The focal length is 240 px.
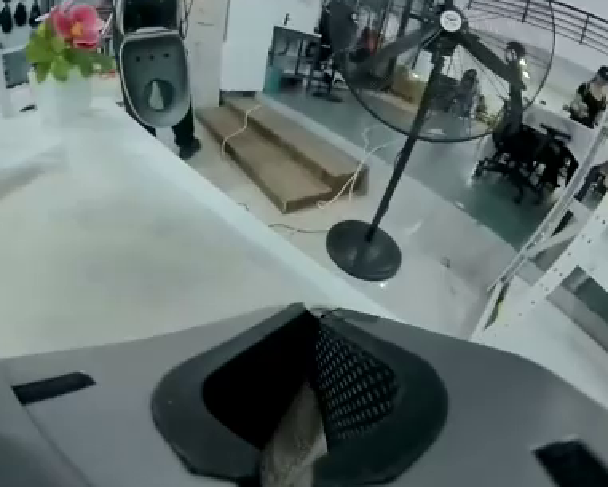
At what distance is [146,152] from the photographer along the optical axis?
19.9cm

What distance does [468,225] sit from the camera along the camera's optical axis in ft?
3.84

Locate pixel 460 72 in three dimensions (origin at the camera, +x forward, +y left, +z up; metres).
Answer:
(0.579, -0.529, 0.539)

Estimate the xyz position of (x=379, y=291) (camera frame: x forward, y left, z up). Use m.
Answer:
(1.108, -0.343, -0.228)

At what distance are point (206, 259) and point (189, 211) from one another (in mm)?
45

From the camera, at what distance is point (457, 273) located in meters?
1.25

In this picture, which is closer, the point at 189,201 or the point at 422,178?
the point at 189,201

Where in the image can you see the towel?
(66,240)

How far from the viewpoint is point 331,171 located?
1.44 m

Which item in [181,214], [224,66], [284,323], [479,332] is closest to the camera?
[284,323]

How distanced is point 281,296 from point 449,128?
2.871 ft

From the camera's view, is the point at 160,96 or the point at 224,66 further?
the point at 224,66

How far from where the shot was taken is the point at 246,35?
1.82 meters

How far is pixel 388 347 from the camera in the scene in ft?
0.25

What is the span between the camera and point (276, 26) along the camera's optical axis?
198.3 centimetres

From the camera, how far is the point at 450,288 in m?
1.18

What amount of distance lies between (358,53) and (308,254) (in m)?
0.90

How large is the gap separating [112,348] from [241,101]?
105.05 inches
